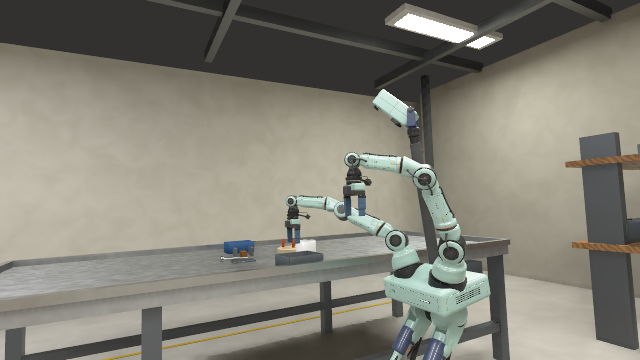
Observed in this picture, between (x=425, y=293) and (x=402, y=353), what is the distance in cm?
34.4

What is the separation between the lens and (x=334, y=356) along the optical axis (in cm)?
268.8

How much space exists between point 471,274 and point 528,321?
2.424 metres

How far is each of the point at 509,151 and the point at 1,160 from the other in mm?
6911

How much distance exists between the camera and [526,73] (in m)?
5.113

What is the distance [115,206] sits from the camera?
4.639 meters

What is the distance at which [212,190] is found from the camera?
5244 mm

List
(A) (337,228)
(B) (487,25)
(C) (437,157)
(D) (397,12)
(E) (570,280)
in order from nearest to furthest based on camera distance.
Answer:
(D) (397,12) < (B) (487,25) < (E) (570,280) < (A) (337,228) < (C) (437,157)

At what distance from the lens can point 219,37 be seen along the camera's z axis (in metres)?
4.213

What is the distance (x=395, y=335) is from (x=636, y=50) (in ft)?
14.009

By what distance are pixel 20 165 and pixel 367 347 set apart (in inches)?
180.20

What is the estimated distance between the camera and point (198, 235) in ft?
16.734

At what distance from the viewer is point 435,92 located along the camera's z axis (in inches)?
263.57

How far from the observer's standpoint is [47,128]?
436.1 centimetres

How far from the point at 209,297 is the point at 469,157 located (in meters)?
5.500

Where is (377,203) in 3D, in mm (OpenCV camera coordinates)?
(1120, 458, 6665)

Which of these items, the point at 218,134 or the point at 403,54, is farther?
the point at 218,134

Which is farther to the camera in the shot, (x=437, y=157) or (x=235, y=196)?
(x=437, y=157)

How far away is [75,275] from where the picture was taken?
1.868 metres

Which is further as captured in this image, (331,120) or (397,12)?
(331,120)

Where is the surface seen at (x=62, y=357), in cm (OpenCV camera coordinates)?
(-170.2, 117.3, 226.3)

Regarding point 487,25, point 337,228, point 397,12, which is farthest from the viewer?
point 337,228

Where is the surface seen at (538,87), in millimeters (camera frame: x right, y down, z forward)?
(3165, -1340, 4958)
